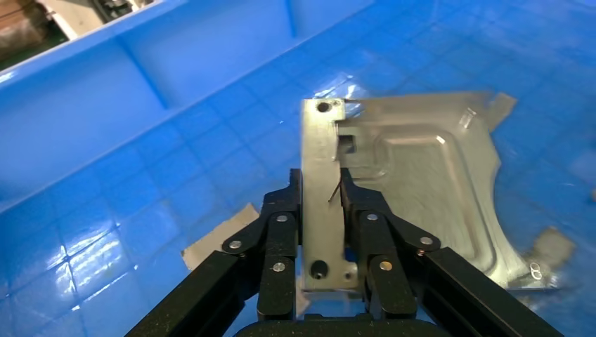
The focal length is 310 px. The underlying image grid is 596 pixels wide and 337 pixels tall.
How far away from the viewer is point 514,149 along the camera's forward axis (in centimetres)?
27.0

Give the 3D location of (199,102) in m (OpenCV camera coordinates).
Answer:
(-0.119, -0.084, 0.366)

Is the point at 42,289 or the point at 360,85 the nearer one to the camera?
the point at 42,289

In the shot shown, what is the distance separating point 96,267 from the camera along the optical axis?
0.261m

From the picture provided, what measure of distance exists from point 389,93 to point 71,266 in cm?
34.9

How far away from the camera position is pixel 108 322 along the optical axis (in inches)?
9.18

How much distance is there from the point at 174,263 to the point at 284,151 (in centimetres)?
14.1

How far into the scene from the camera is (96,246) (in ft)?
0.893

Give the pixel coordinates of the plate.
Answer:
(429, 182)

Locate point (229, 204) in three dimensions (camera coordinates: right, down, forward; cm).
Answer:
(-6.3, 2.9, 27.7)

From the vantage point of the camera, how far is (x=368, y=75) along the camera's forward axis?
35.3cm

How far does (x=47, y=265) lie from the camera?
269 millimetres

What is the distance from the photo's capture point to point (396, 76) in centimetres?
34.6

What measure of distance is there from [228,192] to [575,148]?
308mm

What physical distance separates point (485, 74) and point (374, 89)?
0.391ft

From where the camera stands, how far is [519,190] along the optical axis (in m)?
0.248
